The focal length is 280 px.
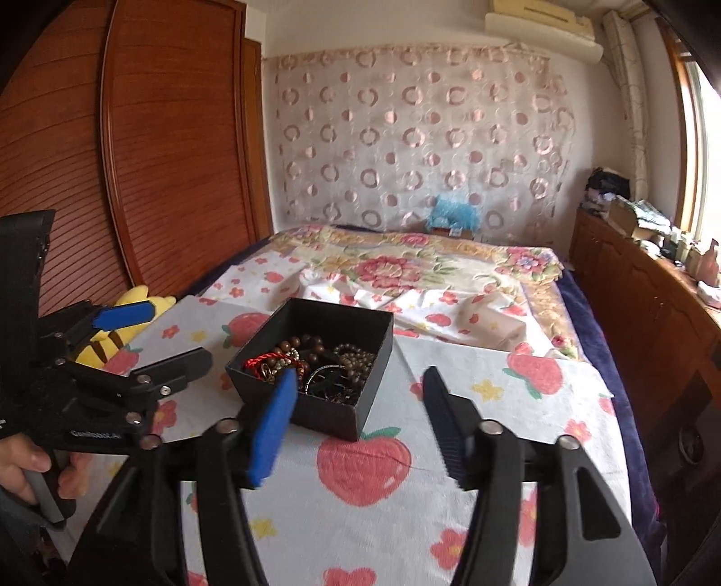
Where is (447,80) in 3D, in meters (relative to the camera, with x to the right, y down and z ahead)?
(0.608, -1.531, 1.377)

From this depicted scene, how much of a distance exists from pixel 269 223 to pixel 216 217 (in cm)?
128.8

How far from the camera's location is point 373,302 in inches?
35.44

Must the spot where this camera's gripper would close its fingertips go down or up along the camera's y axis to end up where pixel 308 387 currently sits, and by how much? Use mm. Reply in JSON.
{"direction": "down", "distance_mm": 40}

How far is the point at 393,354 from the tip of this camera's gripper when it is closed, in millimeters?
196

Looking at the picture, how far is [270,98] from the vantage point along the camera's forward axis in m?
1.732

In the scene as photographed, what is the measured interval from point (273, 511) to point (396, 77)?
7.242ft

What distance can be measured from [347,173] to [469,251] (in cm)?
121.6

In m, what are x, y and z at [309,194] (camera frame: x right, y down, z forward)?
(-0.410, -0.901, 2.136)

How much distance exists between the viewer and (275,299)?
0.893 metres

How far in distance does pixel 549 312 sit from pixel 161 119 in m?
1.566

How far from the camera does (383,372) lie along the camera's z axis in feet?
0.962

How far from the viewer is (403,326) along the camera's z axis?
789 millimetres

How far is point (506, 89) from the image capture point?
1263mm

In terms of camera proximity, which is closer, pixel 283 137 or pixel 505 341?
pixel 505 341

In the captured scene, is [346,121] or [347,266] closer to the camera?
[347,266]

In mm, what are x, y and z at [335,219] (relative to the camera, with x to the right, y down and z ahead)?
(-191, -687, 2199)

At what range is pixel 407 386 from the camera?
0.915ft

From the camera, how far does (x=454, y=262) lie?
1156 mm

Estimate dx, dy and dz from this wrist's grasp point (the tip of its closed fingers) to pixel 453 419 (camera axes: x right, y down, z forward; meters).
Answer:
(0.028, -0.001, -0.053)

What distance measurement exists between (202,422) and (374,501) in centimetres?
18.8

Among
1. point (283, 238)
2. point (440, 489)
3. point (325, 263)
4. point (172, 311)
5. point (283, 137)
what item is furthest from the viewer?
point (283, 137)

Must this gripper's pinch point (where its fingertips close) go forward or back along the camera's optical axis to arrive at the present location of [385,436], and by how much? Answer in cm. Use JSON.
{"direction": "forward", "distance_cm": 10.1}

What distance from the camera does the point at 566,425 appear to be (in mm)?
206

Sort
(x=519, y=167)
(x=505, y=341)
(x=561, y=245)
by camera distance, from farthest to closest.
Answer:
(x=561, y=245) → (x=519, y=167) → (x=505, y=341)

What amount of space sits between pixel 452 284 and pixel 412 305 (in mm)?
241

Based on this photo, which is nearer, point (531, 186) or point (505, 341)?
point (505, 341)
